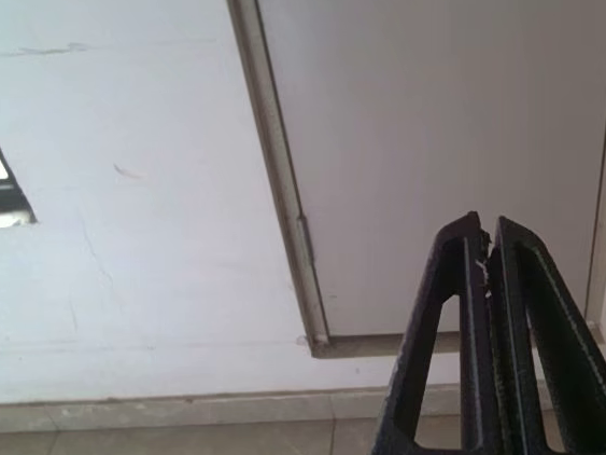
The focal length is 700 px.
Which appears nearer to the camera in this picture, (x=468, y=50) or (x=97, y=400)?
(x=468, y=50)

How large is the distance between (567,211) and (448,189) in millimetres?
208

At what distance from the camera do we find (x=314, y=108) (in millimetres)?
1093

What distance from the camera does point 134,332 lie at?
4.615 ft

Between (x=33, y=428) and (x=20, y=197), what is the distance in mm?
589

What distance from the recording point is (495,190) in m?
1.130

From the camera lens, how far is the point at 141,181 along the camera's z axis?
1.188m

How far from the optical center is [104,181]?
1.199 meters

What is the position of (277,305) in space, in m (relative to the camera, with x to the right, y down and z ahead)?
(-0.044, 0.144, 1.316)

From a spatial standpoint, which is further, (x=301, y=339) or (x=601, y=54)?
(x=301, y=339)

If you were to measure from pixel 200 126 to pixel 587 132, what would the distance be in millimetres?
590

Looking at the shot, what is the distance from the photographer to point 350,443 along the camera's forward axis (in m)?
1.414

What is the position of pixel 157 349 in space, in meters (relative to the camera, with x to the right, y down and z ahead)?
(-0.277, 0.240, 1.430)

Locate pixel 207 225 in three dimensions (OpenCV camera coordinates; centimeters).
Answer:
(-15.5, -0.2, 122.3)

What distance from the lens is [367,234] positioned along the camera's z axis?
48.21 inches

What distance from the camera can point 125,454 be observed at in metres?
1.512

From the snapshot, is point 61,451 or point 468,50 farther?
point 61,451

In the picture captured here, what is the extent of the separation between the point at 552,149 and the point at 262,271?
0.540 metres

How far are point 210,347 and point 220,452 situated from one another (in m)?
0.234

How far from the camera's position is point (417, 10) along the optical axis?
976 mm

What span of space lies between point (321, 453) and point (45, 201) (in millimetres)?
692
